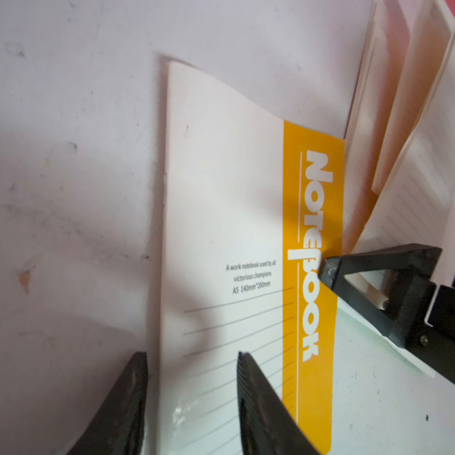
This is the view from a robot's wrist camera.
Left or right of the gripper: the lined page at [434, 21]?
Right.

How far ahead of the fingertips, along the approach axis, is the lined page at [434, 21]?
199 mm.

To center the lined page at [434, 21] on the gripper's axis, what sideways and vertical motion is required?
206 mm right; 134 mm up.

